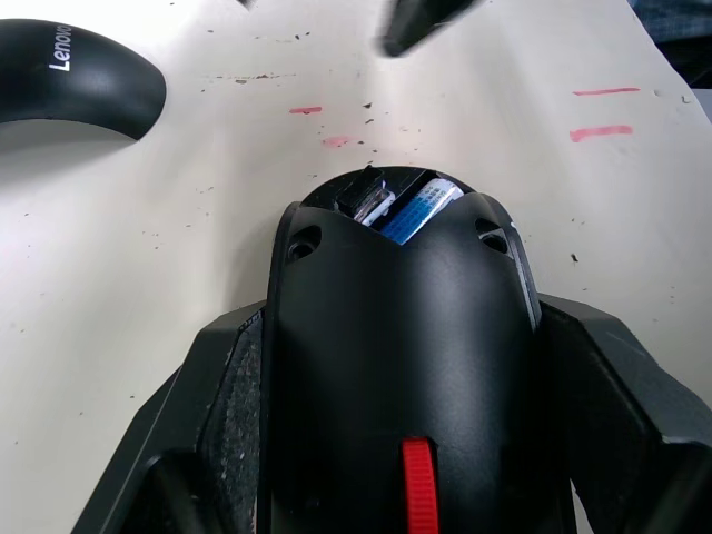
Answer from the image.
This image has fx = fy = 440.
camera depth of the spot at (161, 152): 14.9 cm
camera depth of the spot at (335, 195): 10.9 cm
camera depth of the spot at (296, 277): 9.3 cm
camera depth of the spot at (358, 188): 10.8 cm
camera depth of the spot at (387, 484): 7.0 cm
